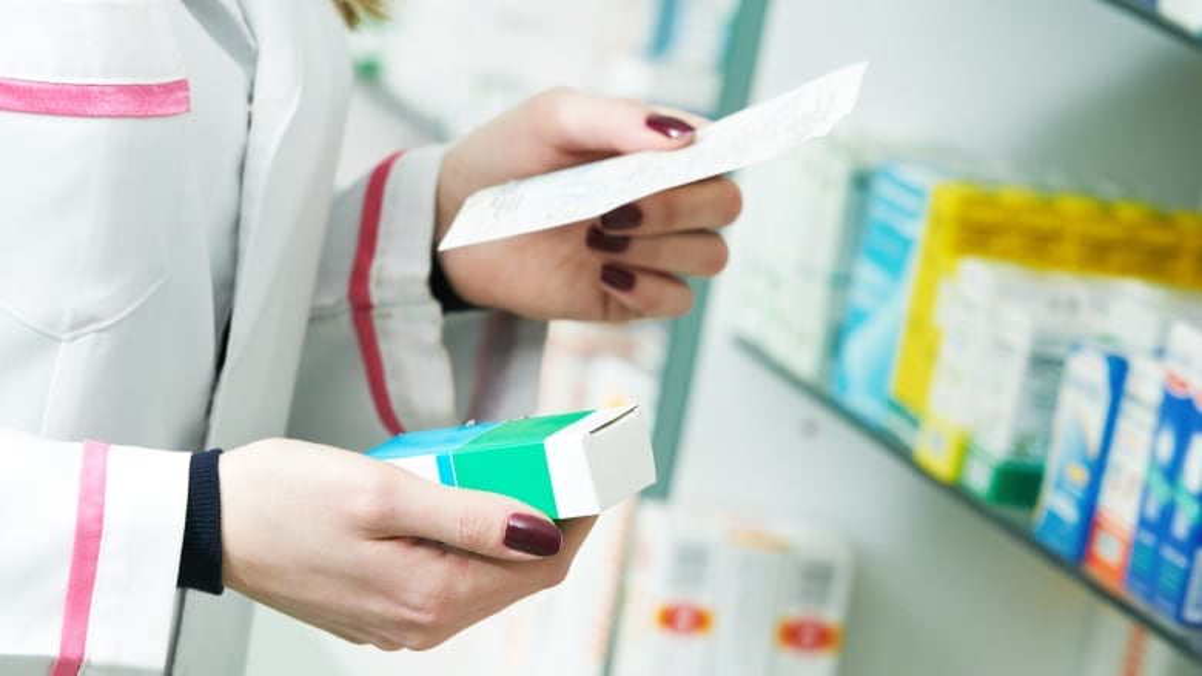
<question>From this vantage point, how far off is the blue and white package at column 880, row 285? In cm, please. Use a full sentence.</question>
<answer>The blue and white package at column 880, row 285 has a depth from the camera of 124.9 cm.</answer>
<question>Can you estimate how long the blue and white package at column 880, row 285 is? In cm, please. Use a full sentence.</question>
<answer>Tip to tip, the blue and white package at column 880, row 285 measures about 13.2 cm.</answer>
